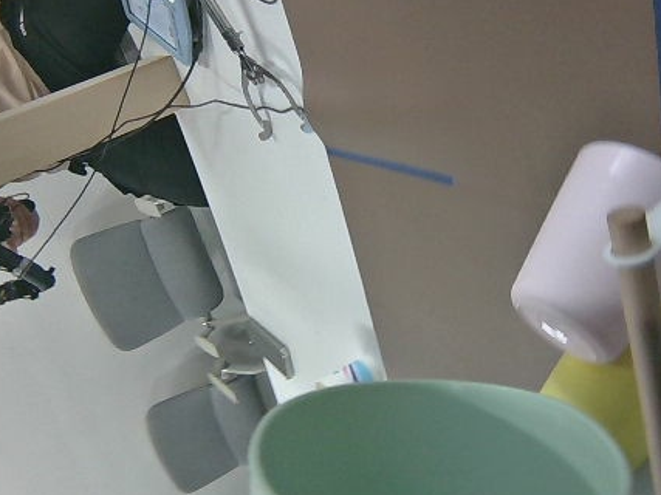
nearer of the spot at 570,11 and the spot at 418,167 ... the spot at 570,11
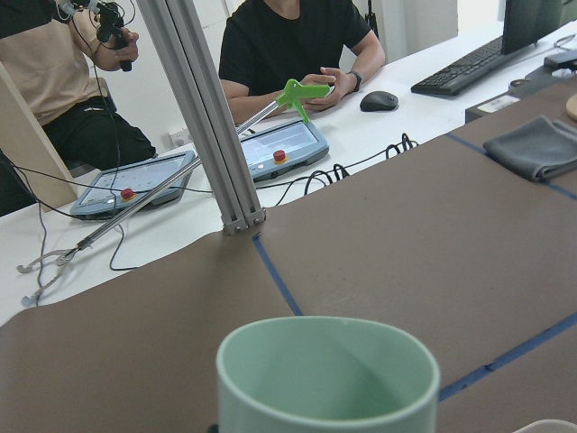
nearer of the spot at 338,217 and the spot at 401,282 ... the spot at 401,282
